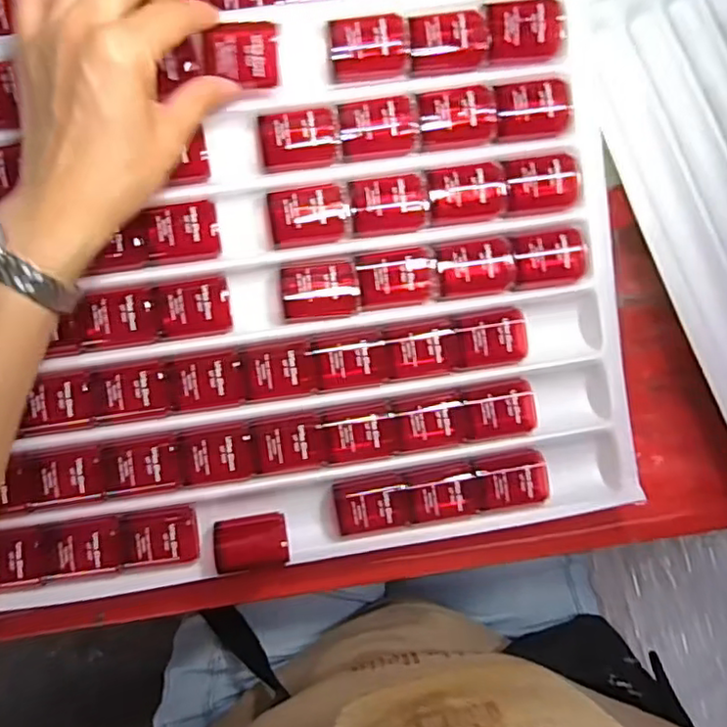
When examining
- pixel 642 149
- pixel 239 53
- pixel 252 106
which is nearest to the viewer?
pixel 239 53

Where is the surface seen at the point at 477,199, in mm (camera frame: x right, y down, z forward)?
(60, -90, 341)

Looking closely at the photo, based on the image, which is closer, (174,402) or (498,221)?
(174,402)

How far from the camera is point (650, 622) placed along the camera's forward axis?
2.161 feet

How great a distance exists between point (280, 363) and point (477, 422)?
116 millimetres

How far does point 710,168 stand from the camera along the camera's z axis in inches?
14.90

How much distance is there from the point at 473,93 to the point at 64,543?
12.98 inches

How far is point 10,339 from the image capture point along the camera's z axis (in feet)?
0.813

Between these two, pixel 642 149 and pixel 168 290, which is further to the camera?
pixel 642 149

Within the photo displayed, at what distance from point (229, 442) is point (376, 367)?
0.091 metres

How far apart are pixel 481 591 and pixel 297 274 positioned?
0.905 ft

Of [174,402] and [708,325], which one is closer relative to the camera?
[174,402]

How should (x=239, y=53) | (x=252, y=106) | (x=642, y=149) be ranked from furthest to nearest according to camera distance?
1. (x=642, y=149)
2. (x=252, y=106)
3. (x=239, y=53)

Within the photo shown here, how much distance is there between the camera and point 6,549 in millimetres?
312

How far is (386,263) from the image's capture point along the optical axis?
0.337m

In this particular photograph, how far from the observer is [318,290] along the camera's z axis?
0.332 m

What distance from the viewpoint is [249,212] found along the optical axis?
13.45 inches

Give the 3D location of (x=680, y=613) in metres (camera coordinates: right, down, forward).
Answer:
(0.325, 0.260, 0.663)

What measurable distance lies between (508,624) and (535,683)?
118 millimetres

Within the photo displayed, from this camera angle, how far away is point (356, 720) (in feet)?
1.078

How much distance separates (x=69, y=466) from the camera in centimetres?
31.8

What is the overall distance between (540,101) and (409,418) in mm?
188

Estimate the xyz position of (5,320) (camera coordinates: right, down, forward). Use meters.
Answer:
(-0.150, -0.018, 0.243)
